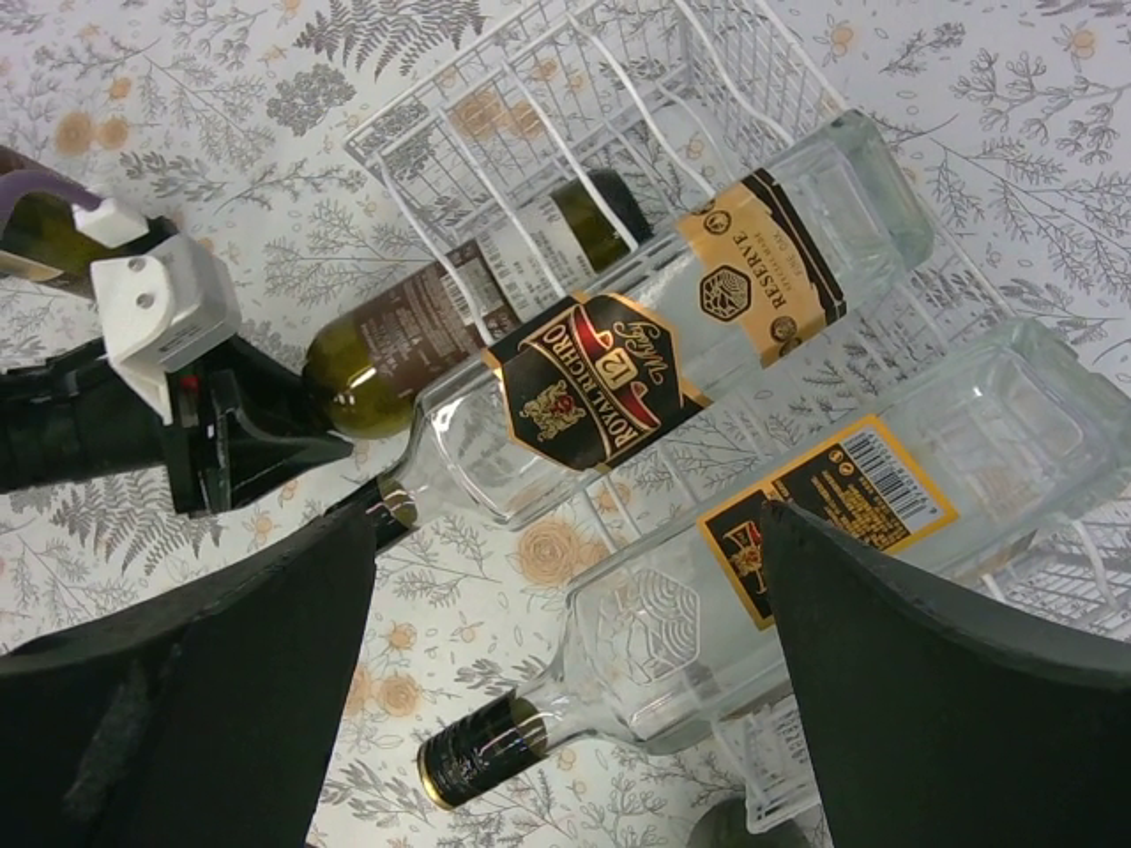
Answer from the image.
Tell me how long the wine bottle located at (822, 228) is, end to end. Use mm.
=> 224mm
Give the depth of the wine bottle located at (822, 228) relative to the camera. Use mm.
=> 241mm
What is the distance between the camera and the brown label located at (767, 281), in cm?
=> 24.3cm
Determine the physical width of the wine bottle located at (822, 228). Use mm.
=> 59mm
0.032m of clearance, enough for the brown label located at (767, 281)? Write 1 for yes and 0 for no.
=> 0
